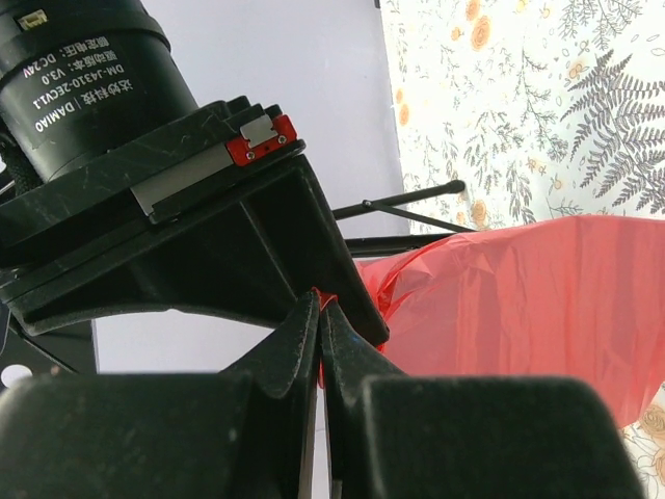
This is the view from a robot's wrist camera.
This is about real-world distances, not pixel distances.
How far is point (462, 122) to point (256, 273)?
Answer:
49.5 cm
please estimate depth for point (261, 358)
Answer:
8.5 cm
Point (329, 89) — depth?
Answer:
73.0 cm
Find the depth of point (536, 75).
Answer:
42.9 cm
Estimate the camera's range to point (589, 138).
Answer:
37.5 cm
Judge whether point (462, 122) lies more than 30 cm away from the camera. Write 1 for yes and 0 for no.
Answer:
1
